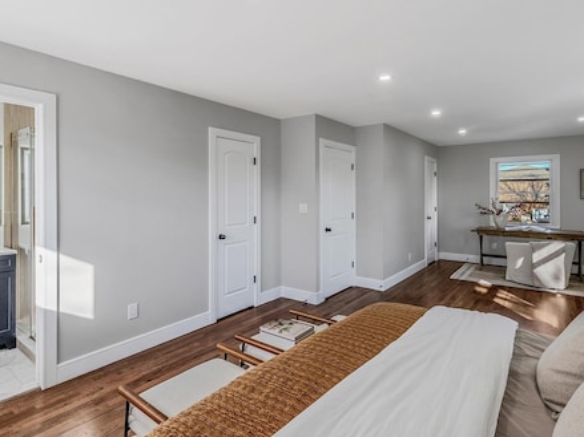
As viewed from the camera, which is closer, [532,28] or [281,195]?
[532,28]

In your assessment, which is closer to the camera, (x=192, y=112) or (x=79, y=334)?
(x=79, y=334)

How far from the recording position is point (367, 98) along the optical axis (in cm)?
372

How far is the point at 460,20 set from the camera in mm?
2031

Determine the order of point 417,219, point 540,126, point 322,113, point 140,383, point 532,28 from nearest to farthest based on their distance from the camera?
point 532,28
point 140,383
point 322,113
point 540,126
point 417,219

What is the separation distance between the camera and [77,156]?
8.71 ft

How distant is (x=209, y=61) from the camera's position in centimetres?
262

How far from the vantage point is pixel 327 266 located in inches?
186

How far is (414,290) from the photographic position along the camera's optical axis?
16.9 ft

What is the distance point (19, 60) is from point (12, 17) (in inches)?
18.3

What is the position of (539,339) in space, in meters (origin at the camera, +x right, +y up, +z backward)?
(1.28, -0.62, -1.89)

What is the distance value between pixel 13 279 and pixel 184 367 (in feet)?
5.76

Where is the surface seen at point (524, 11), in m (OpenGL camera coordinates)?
(1.31, 1.17, -1.93)

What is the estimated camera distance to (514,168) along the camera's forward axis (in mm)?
6710

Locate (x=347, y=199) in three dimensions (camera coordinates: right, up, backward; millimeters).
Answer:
(799, 283, -5074)

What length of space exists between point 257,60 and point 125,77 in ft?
3.92

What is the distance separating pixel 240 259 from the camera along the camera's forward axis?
4.14 meters

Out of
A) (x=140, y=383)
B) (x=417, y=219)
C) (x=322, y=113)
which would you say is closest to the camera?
(x=140, y=383)

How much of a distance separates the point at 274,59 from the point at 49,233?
2.08m

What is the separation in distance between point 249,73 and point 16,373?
299cm

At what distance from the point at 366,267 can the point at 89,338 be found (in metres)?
3.61

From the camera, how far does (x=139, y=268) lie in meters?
3.12

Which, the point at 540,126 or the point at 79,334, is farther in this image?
the point at 540,126
